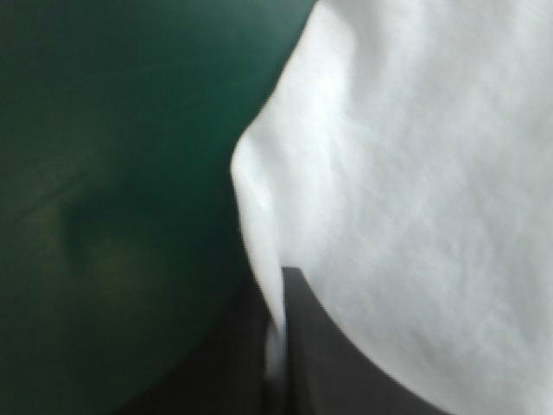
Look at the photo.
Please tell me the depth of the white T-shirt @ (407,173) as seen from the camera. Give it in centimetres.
Around 11.9 cm
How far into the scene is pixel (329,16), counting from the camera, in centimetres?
Around 10.8 cm
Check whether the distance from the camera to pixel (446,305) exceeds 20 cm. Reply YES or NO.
NO
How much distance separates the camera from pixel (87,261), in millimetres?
Around 121 mm
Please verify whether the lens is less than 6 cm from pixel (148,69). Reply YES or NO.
NO
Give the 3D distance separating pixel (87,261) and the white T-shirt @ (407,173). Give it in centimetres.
Around 9.3 cm
